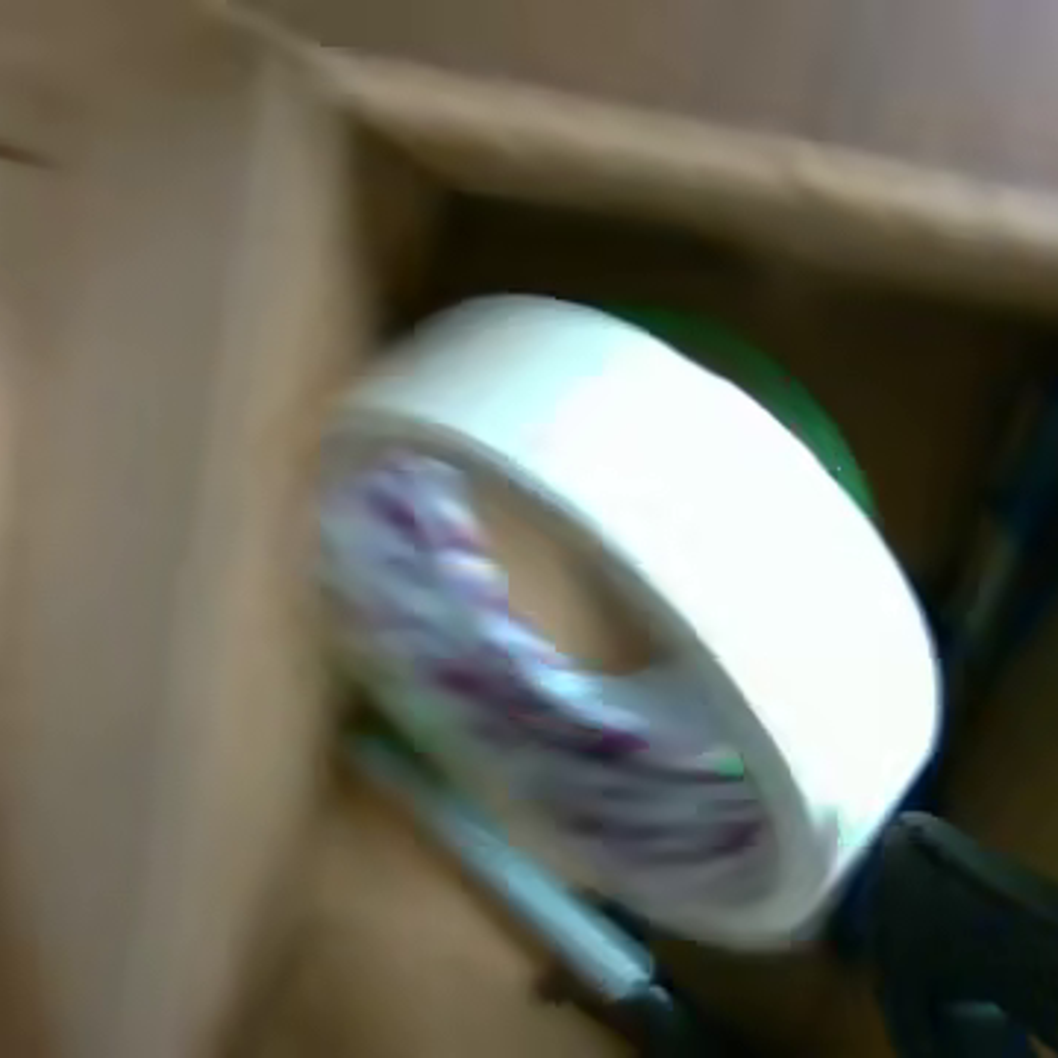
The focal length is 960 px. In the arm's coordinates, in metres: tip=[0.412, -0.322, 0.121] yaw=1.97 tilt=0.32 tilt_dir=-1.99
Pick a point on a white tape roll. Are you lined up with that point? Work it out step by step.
White tape roll: at (527, 392)
Spot straight below the gripper: (538, 564)
Gap right in the picture ≈ 0.007 m
Gap up in the picture ≈ 0.045 m
Picture right, in the arm's axes = (cos(yaw), sin(yaw)) = (cos(1.97), sin(1.97)) = (-0.389, 0.921)
Picture up, in the arm's axes = (-sin(yaw), cos(yaw)) = (-0.921, -0.389)
Move = gap right × picture right + gap up × picture up = 0.007 × (-0.389, 0.921) + 0.045 × (-0.921, -0.389) = (-0.044, -0.011) m
New position = tip + move = (0.412, -0.322) + (-0.044, -0.011) = (0.368, -0.333) m
Distance to move = √((-0.044)² + (-0.011)²) = 0.045 m
Lined up (within 0.02 m)? 0.045 ≥ 0.02, so no
